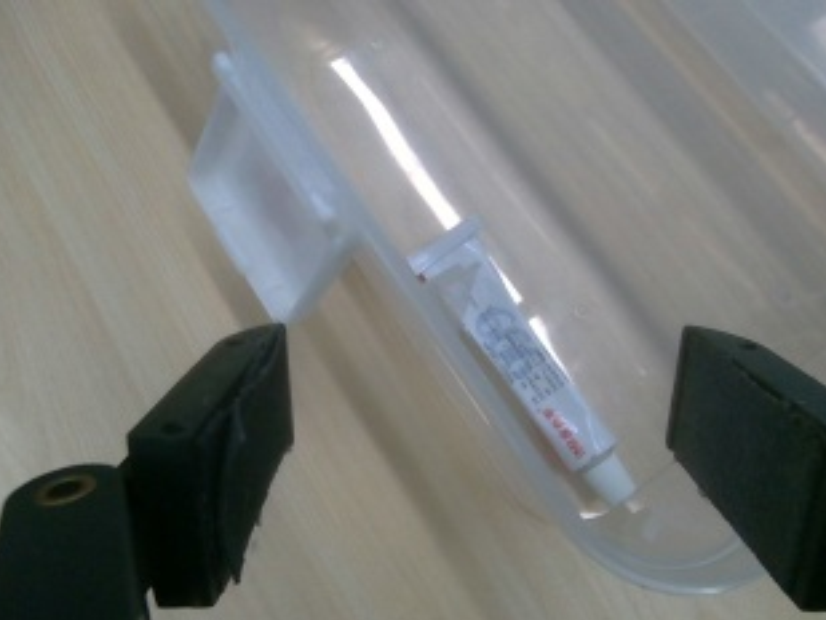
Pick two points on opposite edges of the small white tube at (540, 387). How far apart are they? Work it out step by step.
Physical size: about 13.0 cm
Endpoints: (440, 237), (618, 504)
Size in the image = sqrt((618 - 440)^2 + (504 - 237)^2) = 321 px
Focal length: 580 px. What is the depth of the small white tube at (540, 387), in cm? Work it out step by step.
Distance from the camera = focal length * physical size / size in the image = 580 * 13.0 / 321 = 23.5 cm
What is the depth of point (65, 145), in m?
0.267
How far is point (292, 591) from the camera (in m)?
0.223
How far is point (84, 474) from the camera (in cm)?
6.7
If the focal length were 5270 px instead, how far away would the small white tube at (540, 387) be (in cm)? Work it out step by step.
Distance from the camera = focal length * physical size / size in the image = 5270 * 13.0 / 321 = 213.4 cm
